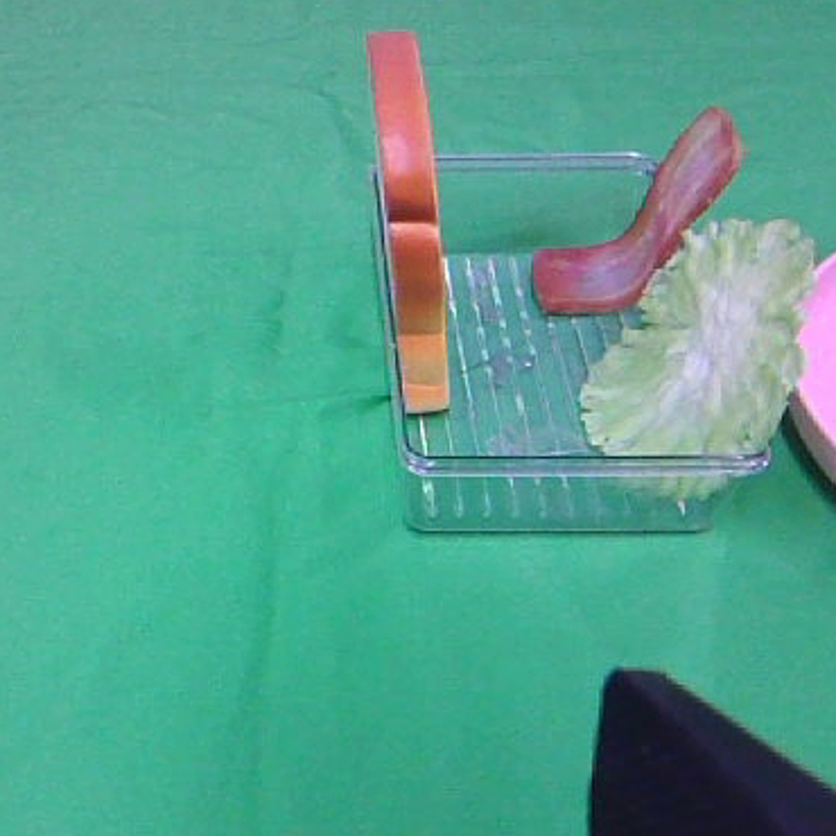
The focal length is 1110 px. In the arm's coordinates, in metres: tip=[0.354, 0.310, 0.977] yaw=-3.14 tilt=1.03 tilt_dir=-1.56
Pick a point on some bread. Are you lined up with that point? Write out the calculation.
Bread: pixel (405, 240)
Spot straight below the gripper: below the picture
Gap right in the picture ≈ 0.057 m
Gap up in the picture ≈ 0.276 m
Picture right, in the arm's axes = (cos(yaw), sin(yaw)) = (cos(-3.14), sin(-3.14)) = (-1.000, -0.002)
Picture up, in the arm's axes = (-sin(yaw), cos(yaw)) = (0.002, -1.000)
Move = gap right * picture right + gap up * picture up = 0.057 * (-1.000, -0.002) + 0.276 * (0.002, -1.000) = (-0.056, -0.276) m
Target = tip + move = (0.354, 0.310) + (-0.056, -0.276) = (0.298, 0.034) m
Distance to move = sqrt((-0.056)^2 + (-0.276)^2) = 0.282 m
Lined up (within 0.02 m)? 0.282 >= 0.02, so no
